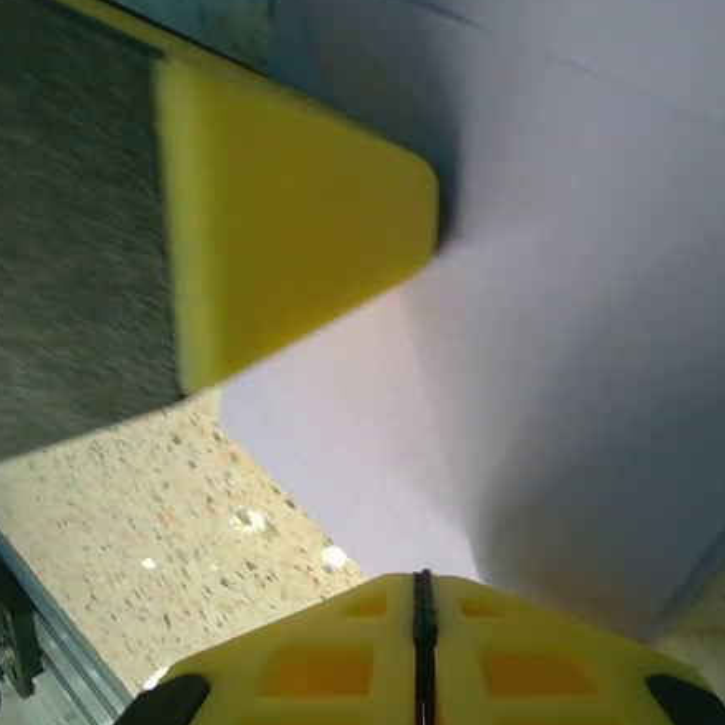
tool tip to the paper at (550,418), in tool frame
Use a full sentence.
The move that takes the tool tip to the paper at (550,418), in its own frame, is 1.7 cm right, 2.6 cm up and 1.0 cm forward.
